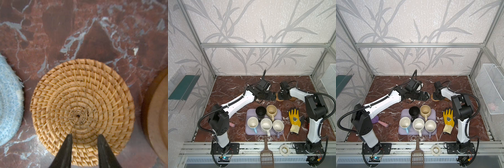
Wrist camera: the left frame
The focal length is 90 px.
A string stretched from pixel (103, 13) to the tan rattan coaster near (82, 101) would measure 8 cm.
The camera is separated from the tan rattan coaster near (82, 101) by 9 cm.
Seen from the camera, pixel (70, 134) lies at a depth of 9 cm.
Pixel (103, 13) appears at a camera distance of 9 cm.
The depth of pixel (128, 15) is 9 cm.
